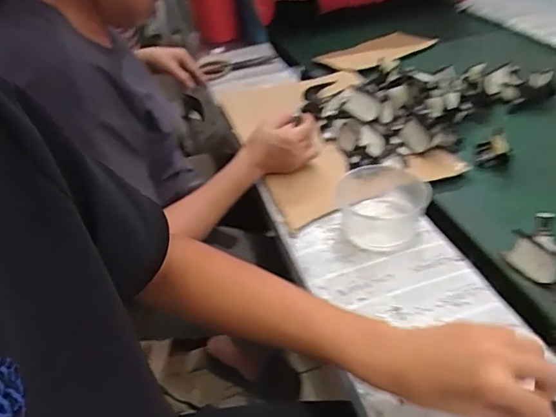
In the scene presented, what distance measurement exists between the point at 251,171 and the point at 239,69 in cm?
56.0

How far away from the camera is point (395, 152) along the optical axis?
30.30 inches

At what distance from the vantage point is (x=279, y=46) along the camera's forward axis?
54.09 inches

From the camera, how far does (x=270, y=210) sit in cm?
70.2

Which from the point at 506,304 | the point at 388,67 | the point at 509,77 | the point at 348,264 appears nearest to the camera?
the point at 506,304

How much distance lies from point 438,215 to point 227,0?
3.386ft

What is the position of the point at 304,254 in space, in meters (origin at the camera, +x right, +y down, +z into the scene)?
(0.036, 0.061, 0.627)

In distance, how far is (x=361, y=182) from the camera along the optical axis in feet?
2.232

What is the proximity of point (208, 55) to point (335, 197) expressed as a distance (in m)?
0.813

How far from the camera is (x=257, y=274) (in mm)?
444

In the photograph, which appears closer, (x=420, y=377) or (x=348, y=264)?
(x=420, y=377)

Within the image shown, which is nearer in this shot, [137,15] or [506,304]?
[506,304]

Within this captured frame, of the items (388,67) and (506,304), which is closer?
(506,304)

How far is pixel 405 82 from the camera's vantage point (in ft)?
2.933

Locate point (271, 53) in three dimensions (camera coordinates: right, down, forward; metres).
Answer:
(-0.018, -0.420, 1.266)

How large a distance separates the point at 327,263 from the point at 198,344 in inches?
23.06

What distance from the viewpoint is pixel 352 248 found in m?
0.615

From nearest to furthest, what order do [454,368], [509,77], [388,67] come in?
[454,368] < [509,77] < [388,67]

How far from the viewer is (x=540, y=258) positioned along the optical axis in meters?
0.557

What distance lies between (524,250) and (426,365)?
280 millimetres

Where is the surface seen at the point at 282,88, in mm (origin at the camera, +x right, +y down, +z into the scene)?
(10, -276, 1068)

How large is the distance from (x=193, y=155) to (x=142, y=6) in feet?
1.703

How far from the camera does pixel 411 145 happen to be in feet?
2.523
